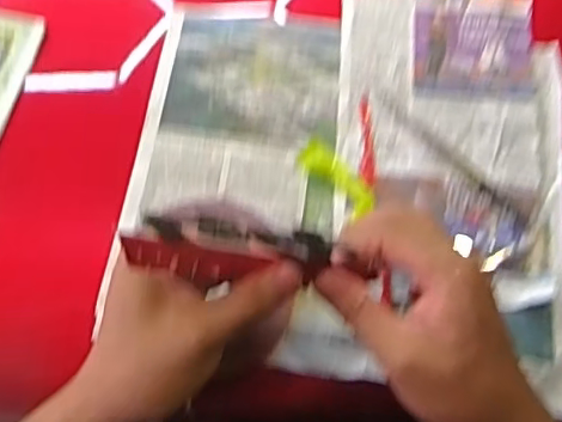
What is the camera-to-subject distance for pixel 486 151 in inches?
20.15

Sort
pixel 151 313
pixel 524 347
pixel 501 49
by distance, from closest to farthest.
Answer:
1. pixel 151 313
2. pixel 524 347
3. pixel 501 49

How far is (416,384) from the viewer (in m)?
0.367

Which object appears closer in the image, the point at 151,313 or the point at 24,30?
the point at 151,313

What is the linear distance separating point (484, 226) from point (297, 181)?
5.50 inches

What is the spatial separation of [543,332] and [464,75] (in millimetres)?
200

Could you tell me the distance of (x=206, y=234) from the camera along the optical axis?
1.153ft

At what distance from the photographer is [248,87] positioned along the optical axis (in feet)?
1.729

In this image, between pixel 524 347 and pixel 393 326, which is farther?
pixel 524 347

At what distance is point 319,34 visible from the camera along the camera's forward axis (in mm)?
535

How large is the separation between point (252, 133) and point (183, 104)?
0.203 feet

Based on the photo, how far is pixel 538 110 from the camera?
519 mm

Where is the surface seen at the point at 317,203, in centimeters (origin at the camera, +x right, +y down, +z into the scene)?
(2.7, -0.6, 49.9)

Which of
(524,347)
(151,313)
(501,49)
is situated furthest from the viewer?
(501,49)

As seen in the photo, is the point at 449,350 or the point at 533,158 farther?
the point at 533,158

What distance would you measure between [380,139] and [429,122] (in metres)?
0.041

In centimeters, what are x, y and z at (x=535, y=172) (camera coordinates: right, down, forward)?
(19.1, -3.0, 50.9)

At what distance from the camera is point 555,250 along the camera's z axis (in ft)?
1.603

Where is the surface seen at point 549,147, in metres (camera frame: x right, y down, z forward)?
(0.203, -0.049, 0.512)

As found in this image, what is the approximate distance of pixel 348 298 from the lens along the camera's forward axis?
0.380 meters

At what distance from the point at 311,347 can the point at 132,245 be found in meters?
0.166

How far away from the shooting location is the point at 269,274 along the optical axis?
36.9 centimetres

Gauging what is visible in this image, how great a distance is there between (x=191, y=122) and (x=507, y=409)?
299 mm
